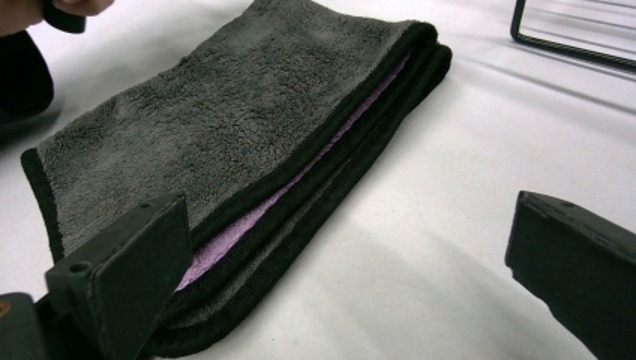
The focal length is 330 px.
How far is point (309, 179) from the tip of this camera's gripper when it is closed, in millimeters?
34

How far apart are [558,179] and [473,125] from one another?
43 mm

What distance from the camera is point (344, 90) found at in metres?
0.155

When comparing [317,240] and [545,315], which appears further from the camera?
[317,240]

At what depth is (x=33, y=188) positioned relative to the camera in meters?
0.174

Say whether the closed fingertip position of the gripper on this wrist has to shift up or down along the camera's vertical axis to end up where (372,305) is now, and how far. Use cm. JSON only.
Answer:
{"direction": "down", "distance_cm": 4.0}

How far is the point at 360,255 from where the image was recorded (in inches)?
5.23

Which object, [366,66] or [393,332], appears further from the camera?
[366,66]

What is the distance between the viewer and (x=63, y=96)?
280mm

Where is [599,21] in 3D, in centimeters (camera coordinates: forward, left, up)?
(17.6, -15.3, 8.6)

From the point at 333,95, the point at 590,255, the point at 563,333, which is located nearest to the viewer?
the point at 590,255

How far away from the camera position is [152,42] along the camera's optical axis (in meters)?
0.298

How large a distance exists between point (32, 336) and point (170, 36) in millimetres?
307

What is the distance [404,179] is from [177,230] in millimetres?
101

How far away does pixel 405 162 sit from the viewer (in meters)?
0.153

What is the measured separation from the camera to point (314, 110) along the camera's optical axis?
0.155 meters

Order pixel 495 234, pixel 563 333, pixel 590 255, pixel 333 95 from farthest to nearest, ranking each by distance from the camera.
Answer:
pixel 333 95 > pixel 495 234 > pixel 563 333 > pixel 590 255

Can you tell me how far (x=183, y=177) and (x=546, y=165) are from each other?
0.159m

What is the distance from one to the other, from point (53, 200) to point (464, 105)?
21.6 centimetres

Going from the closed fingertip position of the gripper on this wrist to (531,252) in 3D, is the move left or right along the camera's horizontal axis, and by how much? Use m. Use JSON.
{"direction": "right", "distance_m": 0.044}

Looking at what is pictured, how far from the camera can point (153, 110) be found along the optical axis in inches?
7.47

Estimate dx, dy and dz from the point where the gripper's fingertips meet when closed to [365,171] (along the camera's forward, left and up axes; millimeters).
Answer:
(40, -14, 10)

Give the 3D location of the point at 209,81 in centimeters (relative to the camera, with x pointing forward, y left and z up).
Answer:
(19.6, 6.5, 5.9)

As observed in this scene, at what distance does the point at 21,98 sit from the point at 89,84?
2.25 inches

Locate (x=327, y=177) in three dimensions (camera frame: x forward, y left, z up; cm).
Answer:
(14.7, -0.5, 0.1)

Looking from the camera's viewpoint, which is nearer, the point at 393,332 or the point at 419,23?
the point at 393,332

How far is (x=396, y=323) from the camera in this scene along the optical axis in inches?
4.54
